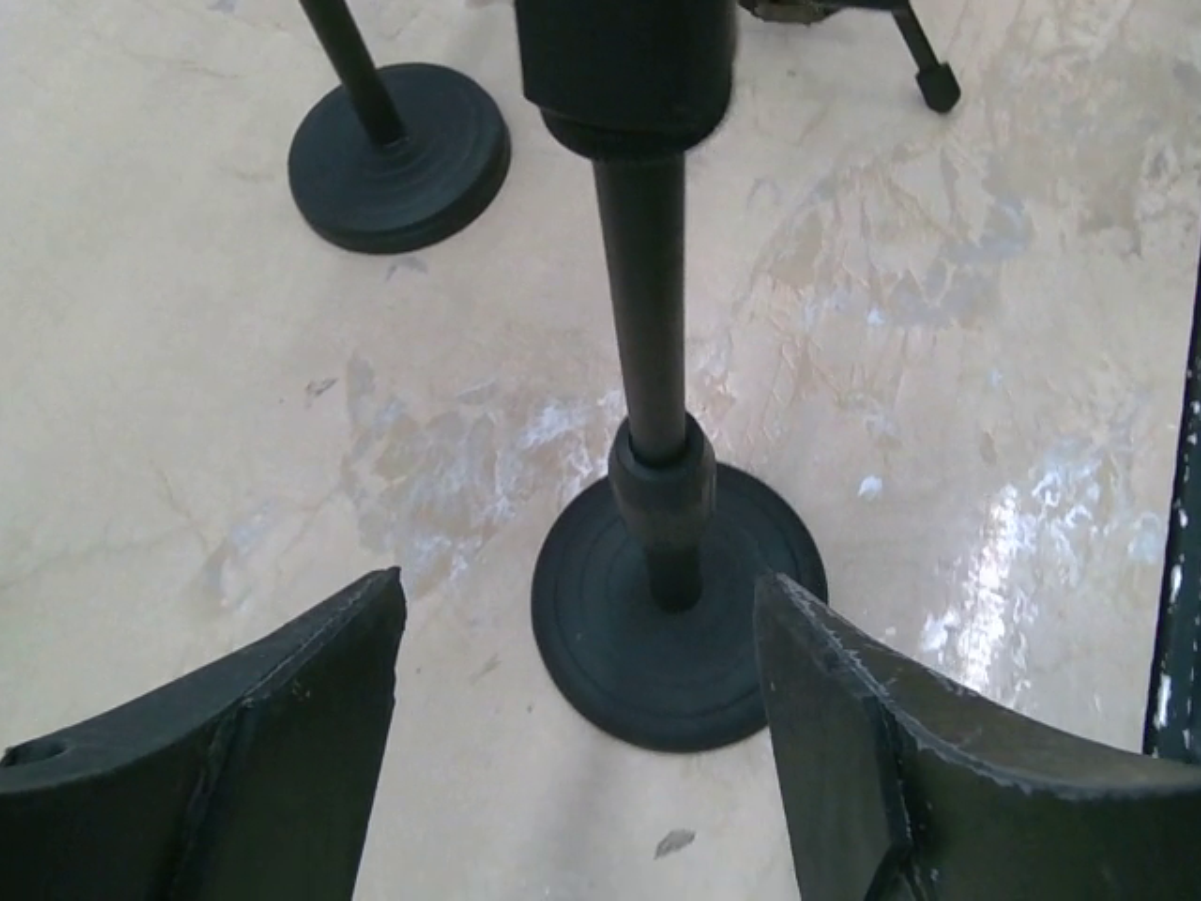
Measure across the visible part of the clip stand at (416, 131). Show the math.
Real span ≈ 10.5 cm
Edge pixels: (303, 122), (507, 140)
Span in the image = sqrt((507 - 303)^2 + (140 - 122)^2) = 205 px
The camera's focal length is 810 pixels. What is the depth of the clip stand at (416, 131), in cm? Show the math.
Depth = focal length * real span / span in the image = 810 * 10.5 / 205 = 41.5 cm
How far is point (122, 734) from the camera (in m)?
0.076
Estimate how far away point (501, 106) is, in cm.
41.1
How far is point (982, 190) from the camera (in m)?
0.362
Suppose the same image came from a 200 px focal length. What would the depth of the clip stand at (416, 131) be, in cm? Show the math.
Depth = focal length * real span / span in the image = 200 * 10.5 / 205 = 10.2 cm
